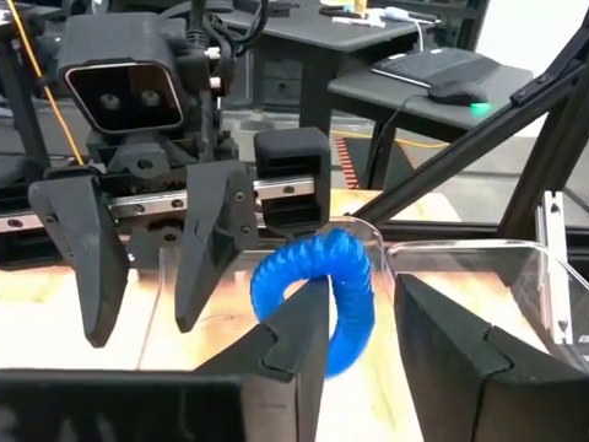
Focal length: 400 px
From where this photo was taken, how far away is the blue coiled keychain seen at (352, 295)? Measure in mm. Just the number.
115
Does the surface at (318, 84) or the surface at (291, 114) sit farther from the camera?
surface at (291, 114)
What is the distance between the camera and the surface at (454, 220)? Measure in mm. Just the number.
541
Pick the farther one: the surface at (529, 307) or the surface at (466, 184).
surface at (466, 184)
